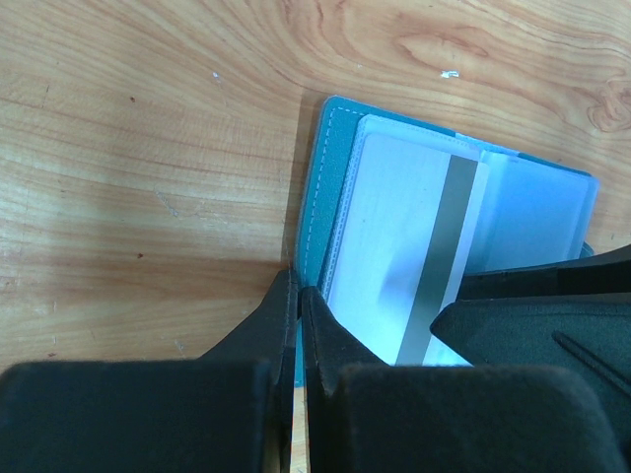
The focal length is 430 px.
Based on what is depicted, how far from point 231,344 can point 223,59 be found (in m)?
0.087

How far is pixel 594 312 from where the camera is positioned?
12.6 centimetres

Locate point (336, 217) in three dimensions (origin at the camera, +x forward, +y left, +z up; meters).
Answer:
(0.151, -0.007, 0.007)

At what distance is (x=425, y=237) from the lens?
0.169m

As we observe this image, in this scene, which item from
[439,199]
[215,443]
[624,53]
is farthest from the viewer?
[624,53]

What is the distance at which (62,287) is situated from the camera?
0.118 meters

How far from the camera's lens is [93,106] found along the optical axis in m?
0.114

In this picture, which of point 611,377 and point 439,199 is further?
point 439,199

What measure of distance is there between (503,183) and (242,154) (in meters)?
0.114

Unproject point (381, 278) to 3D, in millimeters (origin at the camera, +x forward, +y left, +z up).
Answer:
(163, -25, -16)

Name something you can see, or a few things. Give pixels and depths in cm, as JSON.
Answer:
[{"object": "white credit card", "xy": [399, 247], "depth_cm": 16.4}]

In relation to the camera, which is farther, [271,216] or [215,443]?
[271,216]

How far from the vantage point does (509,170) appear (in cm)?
18.5

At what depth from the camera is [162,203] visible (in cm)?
12.7

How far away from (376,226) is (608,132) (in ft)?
0.542

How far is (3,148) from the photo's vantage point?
0.106 m

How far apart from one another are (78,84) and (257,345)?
0.085 metres

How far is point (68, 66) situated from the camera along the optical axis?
110 mm
